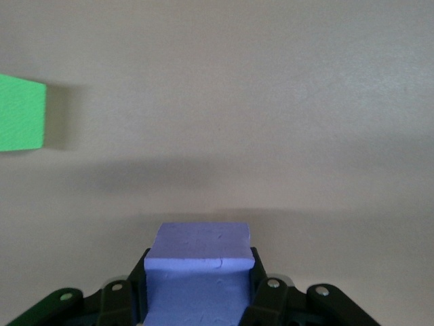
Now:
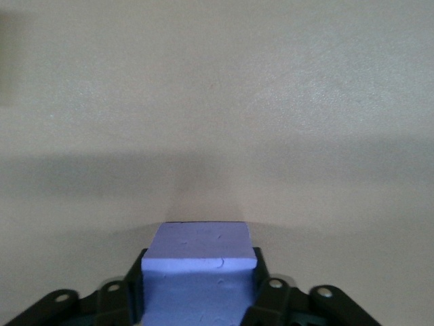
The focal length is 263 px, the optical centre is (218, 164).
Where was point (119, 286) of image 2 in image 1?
on the gripper
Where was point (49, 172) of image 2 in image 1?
[100, 198]
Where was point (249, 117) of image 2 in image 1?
[247, 152]
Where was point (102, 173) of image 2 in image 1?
[138, 198]
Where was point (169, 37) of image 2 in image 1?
[184, 95]
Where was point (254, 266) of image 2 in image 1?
[251, 267]
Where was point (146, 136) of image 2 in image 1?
[169, 169]
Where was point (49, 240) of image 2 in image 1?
[102, 248]
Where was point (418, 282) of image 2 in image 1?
[395, 281]
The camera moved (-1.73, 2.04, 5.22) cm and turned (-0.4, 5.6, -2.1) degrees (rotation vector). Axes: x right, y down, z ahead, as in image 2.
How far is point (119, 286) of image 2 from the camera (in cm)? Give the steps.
Match in image 1: it moves with the camera, so can't triangulate
Depth by eye: about 11.3 cm
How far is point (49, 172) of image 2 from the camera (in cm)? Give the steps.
Match in image 1: (100, 198)
Lens distortion: small
Without the rotation = (100, 198) rotated by (0.4, -5.6, 2.1) degrees = (66, 193)
Parallax in y = 193 - 172 = 21 px
Pixels from centre = 193 - 164 = 29 px
Depth = (focal length * move down - pixels from centre * move ahead) / parallax = (263 * 2.04 - 29 * 5.22) / 21 = (536.52 - 151.38) / 21 = 385.14 / 21 = 18.3 cm
